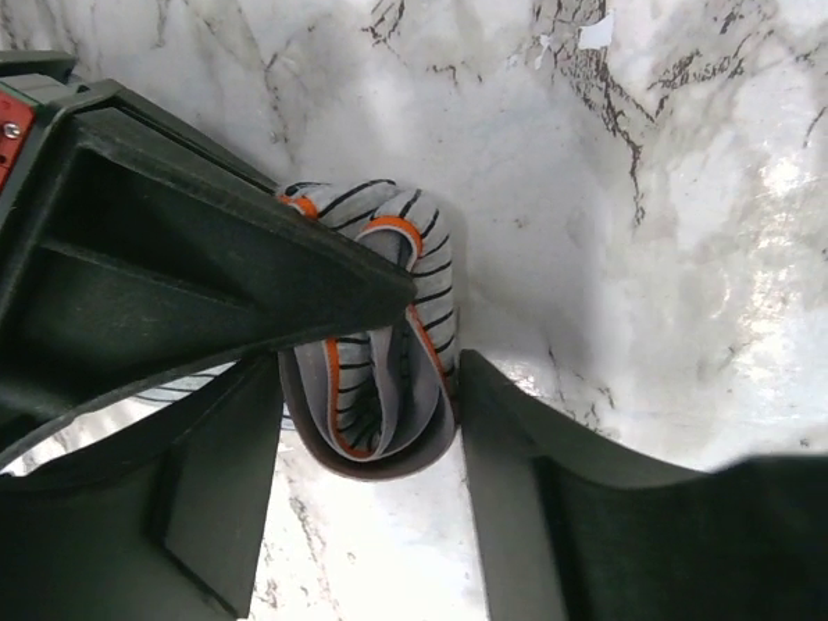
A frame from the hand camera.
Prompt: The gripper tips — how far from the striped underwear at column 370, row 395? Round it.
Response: That's about 1 cm.

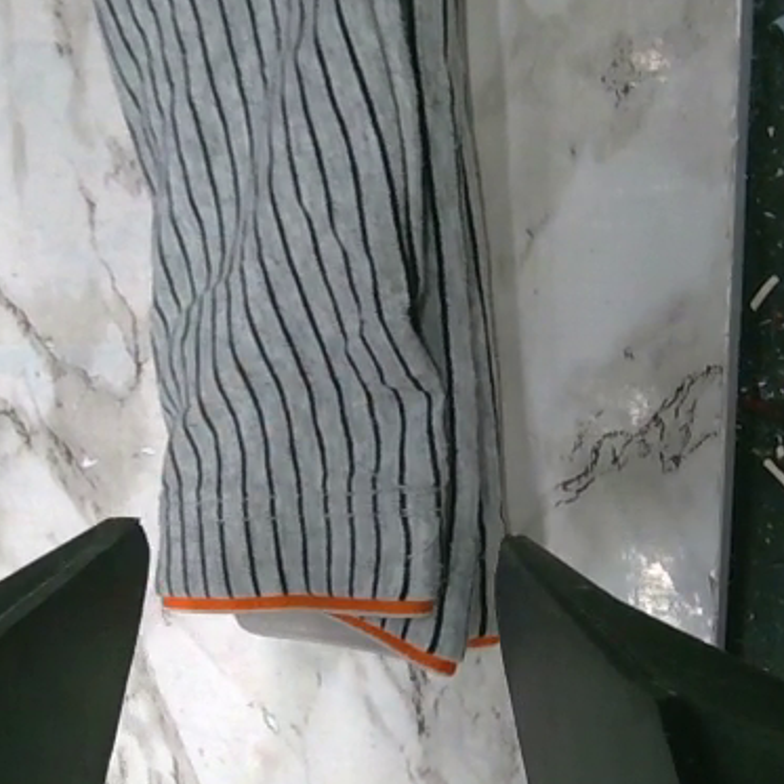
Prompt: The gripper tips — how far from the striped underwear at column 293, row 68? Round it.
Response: That's about 10 cm.

